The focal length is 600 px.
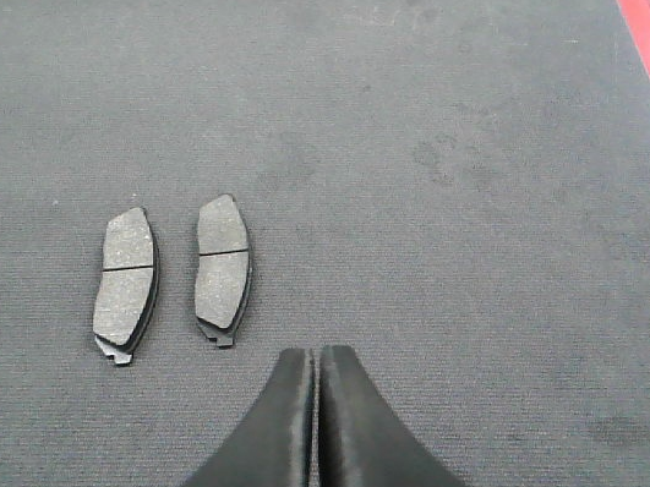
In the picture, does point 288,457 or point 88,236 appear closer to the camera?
point 288,457

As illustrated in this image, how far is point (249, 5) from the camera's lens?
564 millimetres

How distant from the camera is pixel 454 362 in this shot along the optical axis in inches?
14.89

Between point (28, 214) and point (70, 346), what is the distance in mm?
114

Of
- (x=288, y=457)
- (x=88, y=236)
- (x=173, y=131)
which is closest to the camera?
(x=288, y=457)

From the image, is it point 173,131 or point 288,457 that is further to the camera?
point 173,131

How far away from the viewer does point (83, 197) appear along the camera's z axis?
0.445 meters

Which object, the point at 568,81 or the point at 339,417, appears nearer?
the point at 339,417

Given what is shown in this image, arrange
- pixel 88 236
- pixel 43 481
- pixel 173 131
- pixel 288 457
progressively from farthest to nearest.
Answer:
pixel 173 131 → pixel 88 236 → pixel 43 481 → pixel 288 457

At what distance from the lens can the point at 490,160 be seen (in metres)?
0.468

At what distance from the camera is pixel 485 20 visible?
1.839ft

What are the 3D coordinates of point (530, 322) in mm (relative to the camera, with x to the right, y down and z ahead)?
(132, 51, 393)

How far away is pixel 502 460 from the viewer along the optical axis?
13.64 inches

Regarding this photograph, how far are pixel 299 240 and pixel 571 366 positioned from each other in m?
0.193

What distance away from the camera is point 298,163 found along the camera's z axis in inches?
18.32

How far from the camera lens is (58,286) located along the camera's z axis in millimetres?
405

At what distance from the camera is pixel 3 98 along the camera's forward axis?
0.492m

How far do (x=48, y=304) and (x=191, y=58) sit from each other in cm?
24.9

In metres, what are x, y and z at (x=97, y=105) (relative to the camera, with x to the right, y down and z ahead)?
(-0.186, -0.113, 0.493)

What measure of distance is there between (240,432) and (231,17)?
0.530 metres

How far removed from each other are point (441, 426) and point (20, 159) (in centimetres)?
36.1

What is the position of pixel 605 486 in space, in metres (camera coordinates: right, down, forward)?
(0.154, 0.134, 0.339)
